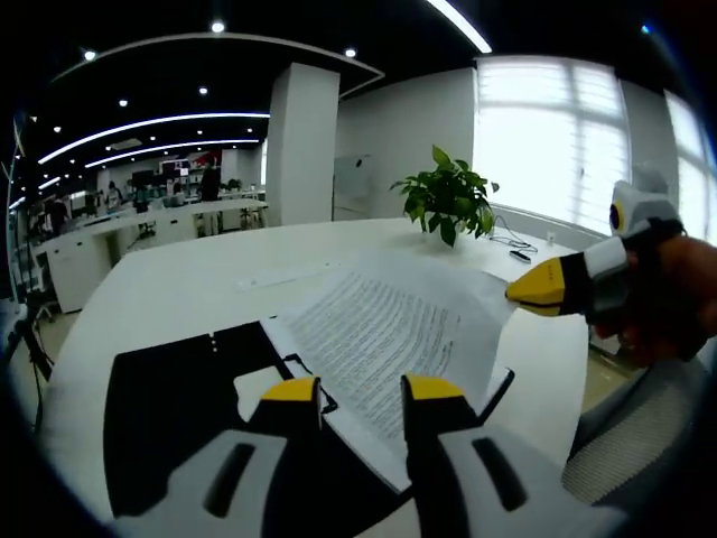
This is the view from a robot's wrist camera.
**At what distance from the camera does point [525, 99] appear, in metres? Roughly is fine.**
approximately 1.45 m

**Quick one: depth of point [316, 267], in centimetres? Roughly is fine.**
approximately 58 cm

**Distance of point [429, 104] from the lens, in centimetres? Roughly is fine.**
approximately 232 cm

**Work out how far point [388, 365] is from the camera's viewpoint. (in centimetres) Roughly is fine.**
approximately 25 cm

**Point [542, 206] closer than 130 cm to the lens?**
no

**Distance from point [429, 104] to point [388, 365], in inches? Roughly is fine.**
approximately 121 in

